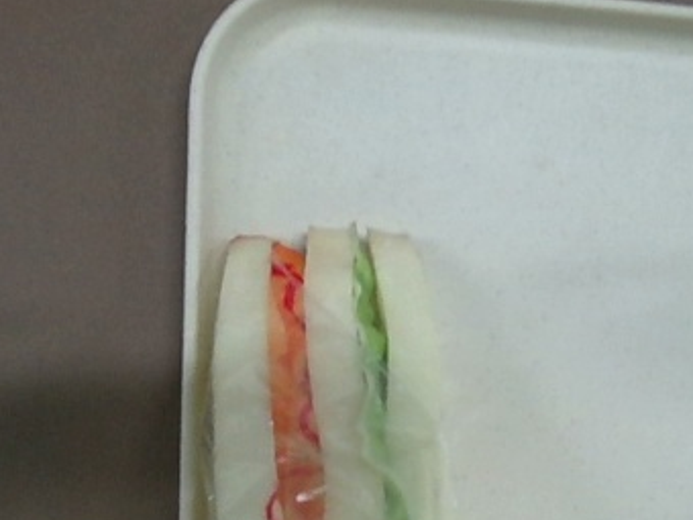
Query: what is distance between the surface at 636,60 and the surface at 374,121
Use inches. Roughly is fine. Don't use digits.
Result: three inches
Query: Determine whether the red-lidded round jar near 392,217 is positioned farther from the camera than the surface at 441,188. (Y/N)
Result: no red-lidded round jar in this image
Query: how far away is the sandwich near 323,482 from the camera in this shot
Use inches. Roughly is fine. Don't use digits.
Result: six inches
